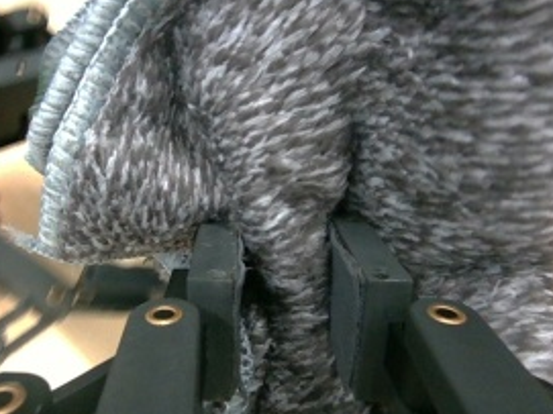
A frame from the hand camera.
In camera coordinates, the surface at (427,304) has a depth of 0.08 m.
Along the camera's viewing axis, the surface at (286,147) is 0.10 m out.
Of the surface at (105,178) and the surface at (398,115), the one in front from the camera's view is the surface at (105,178).
The surface at (535,145) sits 0.08 m from the camera.
